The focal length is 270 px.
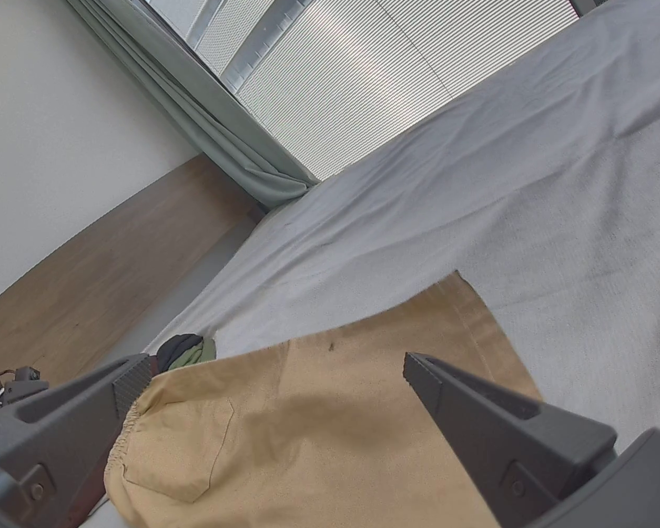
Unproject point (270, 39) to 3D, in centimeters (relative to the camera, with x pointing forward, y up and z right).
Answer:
(87.6, 92.0, -21.0)

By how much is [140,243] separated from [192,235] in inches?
9.03

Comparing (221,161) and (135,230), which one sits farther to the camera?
(221,161)

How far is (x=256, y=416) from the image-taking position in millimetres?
235

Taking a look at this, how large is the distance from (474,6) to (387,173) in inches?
28.02

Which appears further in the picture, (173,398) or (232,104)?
(232,104)

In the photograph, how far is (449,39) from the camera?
728 millimetres

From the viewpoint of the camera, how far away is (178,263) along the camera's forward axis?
0.986m

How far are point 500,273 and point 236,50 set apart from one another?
1311 millimetres

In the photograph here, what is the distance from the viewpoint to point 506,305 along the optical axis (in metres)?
0.198

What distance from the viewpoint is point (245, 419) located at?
24.0cm

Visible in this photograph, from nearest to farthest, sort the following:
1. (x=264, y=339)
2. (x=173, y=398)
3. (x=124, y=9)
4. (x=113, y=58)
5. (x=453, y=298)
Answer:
(x=453, y=298) < (x=173, y=398) < (x=264, y=339) < (x=124, y=9) < (x=113, y=58)

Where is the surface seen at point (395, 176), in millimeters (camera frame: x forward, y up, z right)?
(591, 190, 150)

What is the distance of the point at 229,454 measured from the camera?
0.715ft

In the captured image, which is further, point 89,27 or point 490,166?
point 89,27

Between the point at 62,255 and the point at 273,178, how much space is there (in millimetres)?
913

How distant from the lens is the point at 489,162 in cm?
36.2

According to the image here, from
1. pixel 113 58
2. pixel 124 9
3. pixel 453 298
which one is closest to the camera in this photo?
pixel 453 298

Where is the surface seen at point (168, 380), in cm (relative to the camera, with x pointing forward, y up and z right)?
(32.0, -16.7, -21.0)

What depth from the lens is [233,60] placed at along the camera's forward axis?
971mm

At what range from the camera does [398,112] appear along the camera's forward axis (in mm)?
954

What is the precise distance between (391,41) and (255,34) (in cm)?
57.2

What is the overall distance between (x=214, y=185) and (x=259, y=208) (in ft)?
0.866
